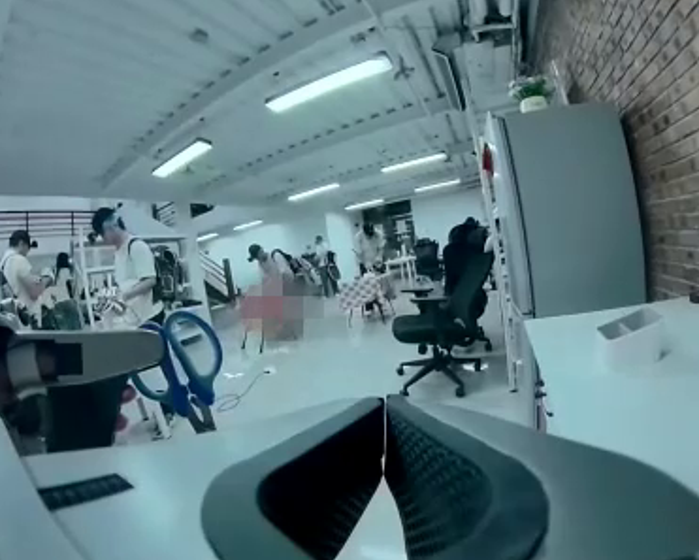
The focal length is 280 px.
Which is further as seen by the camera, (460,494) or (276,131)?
(276,131)

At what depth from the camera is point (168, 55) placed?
179.4 cm

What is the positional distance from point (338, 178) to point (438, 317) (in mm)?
2980

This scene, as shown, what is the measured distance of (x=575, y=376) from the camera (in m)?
0.416

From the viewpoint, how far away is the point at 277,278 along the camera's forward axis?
3659 mm

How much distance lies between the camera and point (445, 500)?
0.070 meters

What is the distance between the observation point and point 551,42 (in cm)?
119.1

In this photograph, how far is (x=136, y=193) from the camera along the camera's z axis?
4.045m

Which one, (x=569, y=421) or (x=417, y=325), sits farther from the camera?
(x=417, y=325)

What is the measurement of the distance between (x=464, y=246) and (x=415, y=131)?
7.857 feet

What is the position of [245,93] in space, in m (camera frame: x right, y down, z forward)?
(-1.101, -1.863, 2.519)

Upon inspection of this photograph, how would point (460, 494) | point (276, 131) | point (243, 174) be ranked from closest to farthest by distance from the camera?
point (460, 494)
point (276, 131)
point (243, 174)

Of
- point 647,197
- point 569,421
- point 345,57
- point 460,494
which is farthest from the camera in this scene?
point 345,57

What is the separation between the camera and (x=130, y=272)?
209.2cm

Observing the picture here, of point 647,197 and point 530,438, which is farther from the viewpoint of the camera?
point 647,197

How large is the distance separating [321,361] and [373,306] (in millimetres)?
1180

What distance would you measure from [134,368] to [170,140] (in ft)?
12.932

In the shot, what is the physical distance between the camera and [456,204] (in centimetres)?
372.7

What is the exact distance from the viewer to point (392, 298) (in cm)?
381.9

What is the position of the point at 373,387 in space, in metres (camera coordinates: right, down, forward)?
(0.176, 0.825, 2.127)

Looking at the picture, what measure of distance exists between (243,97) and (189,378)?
10.576ft

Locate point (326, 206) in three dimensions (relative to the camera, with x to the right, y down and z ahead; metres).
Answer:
(-0.344, -1.074, 4.115)

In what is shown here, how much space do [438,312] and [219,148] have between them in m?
3.616
